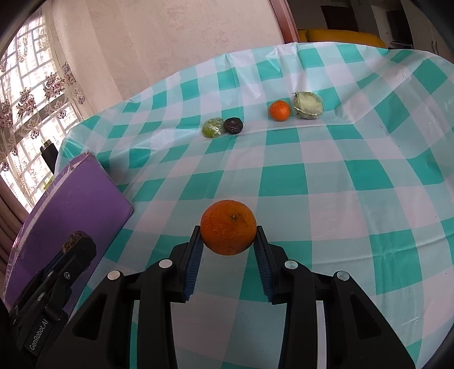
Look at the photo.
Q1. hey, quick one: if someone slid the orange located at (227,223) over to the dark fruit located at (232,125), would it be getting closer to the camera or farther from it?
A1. farther

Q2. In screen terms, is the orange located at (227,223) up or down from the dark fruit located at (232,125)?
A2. down

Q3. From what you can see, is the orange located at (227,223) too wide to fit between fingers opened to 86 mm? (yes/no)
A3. no

